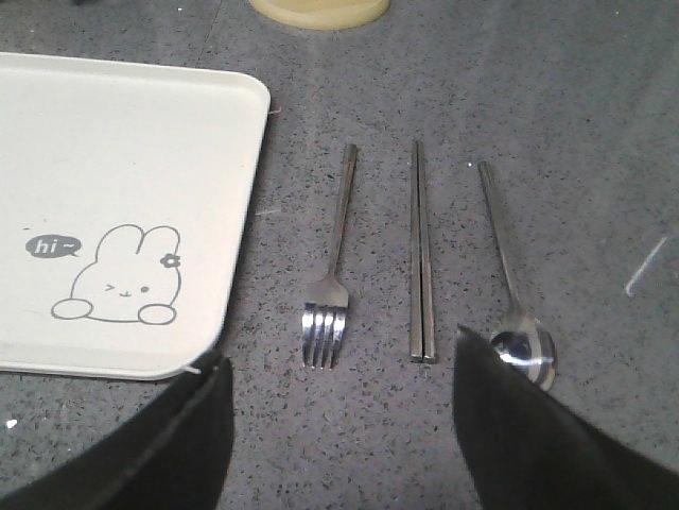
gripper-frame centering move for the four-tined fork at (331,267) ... 0.7 cm to the left; 5.6 cm down
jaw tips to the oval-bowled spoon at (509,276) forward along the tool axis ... 19.8 cm
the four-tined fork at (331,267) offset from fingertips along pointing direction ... 19.8 cm
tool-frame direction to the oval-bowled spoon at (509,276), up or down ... down
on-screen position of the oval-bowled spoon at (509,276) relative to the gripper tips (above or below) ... above
